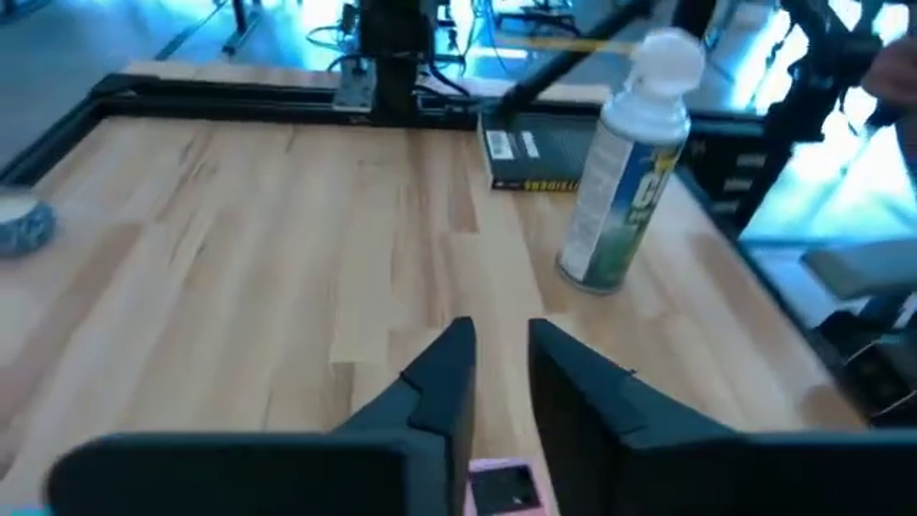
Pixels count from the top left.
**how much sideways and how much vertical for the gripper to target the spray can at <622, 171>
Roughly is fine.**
Right: 4 inches / up: 0 inches

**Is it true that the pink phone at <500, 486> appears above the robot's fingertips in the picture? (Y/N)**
N

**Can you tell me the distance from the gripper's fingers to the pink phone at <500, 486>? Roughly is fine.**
8 inches

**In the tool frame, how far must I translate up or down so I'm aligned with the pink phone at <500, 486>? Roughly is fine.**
Down: 6 inches

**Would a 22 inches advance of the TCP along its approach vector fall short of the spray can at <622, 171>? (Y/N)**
N

